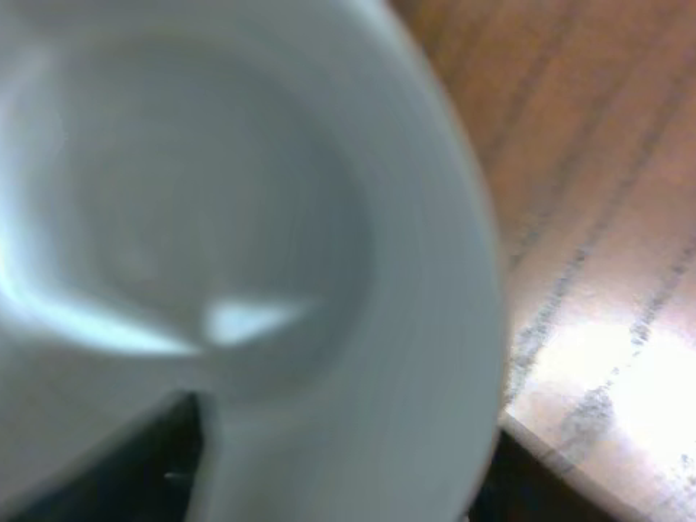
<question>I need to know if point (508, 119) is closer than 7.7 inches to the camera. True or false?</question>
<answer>True.</answer>
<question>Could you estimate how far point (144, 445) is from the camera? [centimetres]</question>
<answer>6.6 centimetres.</answer>
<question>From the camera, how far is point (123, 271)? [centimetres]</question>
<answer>10.7 centimetres.</answer>
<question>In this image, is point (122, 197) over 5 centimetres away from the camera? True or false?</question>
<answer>True.</answer>
